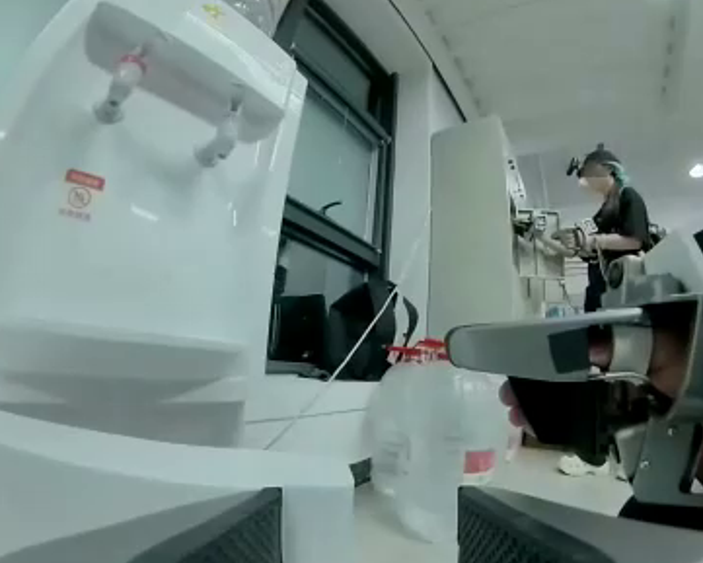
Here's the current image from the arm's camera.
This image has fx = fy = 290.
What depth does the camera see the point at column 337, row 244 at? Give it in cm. 138.8 centimetres.
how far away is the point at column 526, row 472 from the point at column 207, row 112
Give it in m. 1.537 metres.
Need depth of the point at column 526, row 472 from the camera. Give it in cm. 98.7 centimetres.
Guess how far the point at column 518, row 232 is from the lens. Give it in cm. 148.3 centimetres.
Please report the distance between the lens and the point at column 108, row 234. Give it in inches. 8.5 inches.
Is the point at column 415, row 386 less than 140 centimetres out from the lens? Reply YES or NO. YES.
